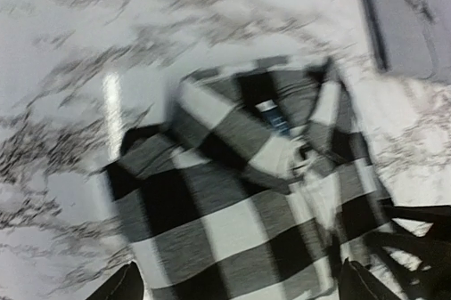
Tell me the distance from the viewpoint to the cloth at <235, 208>.
a: 0.204 m
b: 0.137 m
c: 0.303 m
a
